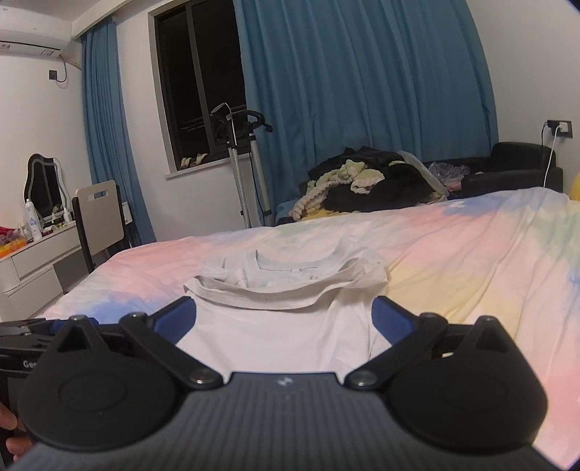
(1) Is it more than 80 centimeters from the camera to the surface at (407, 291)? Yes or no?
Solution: no
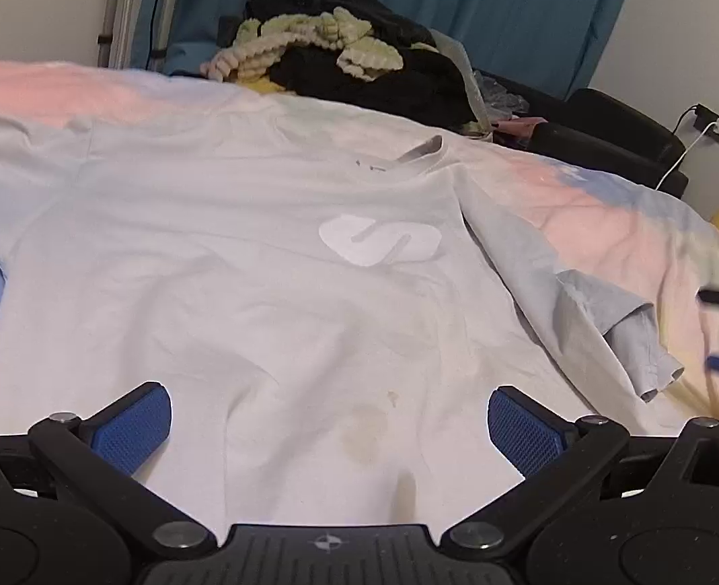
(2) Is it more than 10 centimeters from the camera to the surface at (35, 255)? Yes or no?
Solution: yes
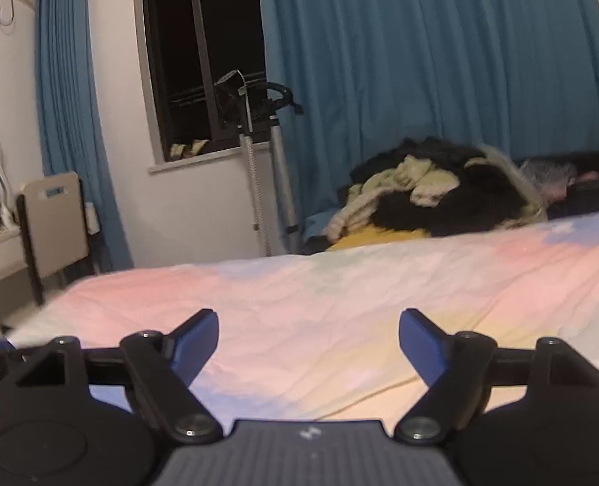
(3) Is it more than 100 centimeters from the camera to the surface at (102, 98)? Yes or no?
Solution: yes
